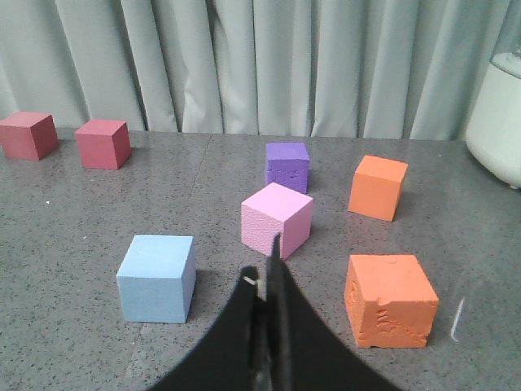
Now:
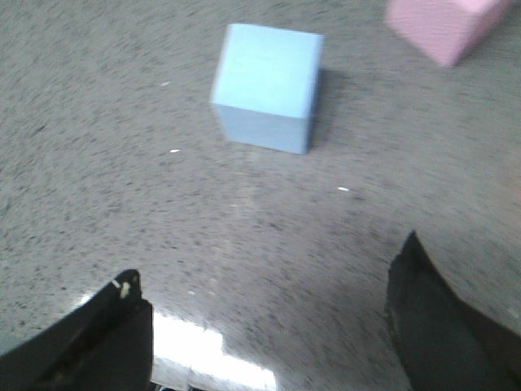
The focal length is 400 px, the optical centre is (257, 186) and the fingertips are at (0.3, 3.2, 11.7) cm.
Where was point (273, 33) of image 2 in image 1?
[163, 237]
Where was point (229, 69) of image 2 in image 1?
[132, 257]
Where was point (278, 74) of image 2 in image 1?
[164, 257]
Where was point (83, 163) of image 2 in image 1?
out of view
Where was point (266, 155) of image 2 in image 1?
[156, 328]
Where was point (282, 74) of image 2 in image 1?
[167, 257]
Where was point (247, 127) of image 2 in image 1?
[141, 298]
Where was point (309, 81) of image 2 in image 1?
[185, 258]
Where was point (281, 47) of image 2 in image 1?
[167, 244]
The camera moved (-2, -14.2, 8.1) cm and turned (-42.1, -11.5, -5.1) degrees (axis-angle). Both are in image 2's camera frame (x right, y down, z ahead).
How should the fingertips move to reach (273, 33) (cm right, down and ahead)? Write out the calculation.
Match in image 1: (163, 237)
Lens distortion: small
With the camera's turn undone = (163, 237) rotated by (42.1, 11.5, 5.1) degrees = (248, -97)
Parallax in y = -97 - 33 = -130 px
Pixels from centre = -97 - 186 = -283 px
Depth = (focal length · move down - pixels from centre · move ahead) / parallax = (400 · (-14.2) - (-283) · 8.1) / (-130) = (-5680 - (-2292.3)) / (-130) = -3387.7 / (-130) = 26.1 cm
Right of the camera = (x - centre x) · depth / focal length = (273 - 257) · 26.1 / 400 = 1.0 cm
Down from the camera = (y - centre y) · depth / focal length = (33 - 186) · 26.1 / 400 = -10.0 cm
From the fingertips = (right, down, depth) - fingertips = (1.0, -10.0, 26.1) - (0.3, 3.2, 11.7) = (0.7, -13.2, 14.4) cm
Between the fingers? no
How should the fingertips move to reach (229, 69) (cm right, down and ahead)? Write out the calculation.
Match in image 1: (132, 257)
Lens distortion: small
With the camera's turn undone = (132, 257) rotated by (42.1, 11.5, 5.1) degrees = (215, -71)
Parallax in y = -71 - 69 = -140 px
Pixels from centre = -71 - 186 = -257 px
Depth = (focal length · move down - pixels from centre · move ahead) / parallax = (400 · (-14.2) - (-257) · 8.1) / (-140) = (-5680 - (-2081.7)) / (-140) = -3598.3 / (-140) = 25.7 cm
Right of the camera = (x - centre x) · depth / focal length = (229 - 257) · 25.7 / 400 = -1.8 cm
Down from the camera = (y - centre y) · depth / focal length = (69 - 186) · 25.7 / 400 = -7.5 cm
From the fingertips = (right, down, depth) - fingertips = (-1.8, -7.5, 25.7) - (0.3, 3.2, 11.7) = (-2.1, -10.7, 14.0) cm
Between the fingers? no
